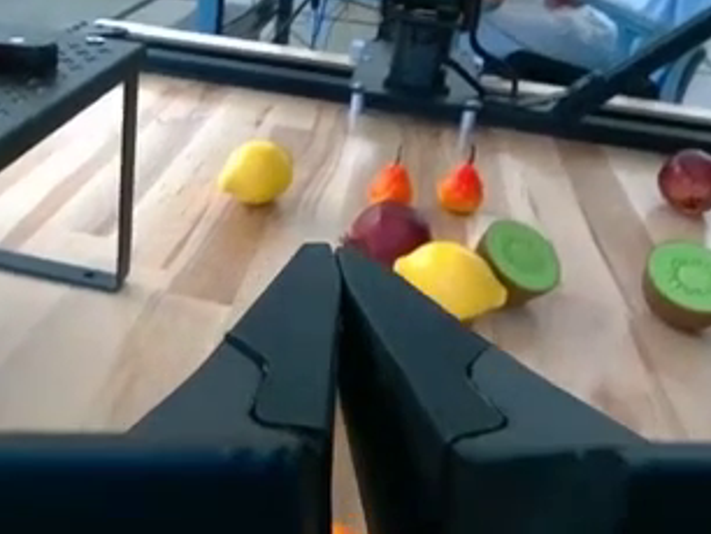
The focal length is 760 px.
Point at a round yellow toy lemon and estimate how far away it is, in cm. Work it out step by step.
Location: (444, 270)
Edges: (416, 249), (494, 307)
Apparent span = √((494 - 416)² + (307 - 249)²) = 97 px
True span ≈ 5.2 cm
Distance = focal length × true span / apparent span = 760 × 5.2 / 97 = 40.7 cm
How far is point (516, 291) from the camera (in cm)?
42.6
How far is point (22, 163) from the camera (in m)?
0.553
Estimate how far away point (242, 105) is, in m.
0.715
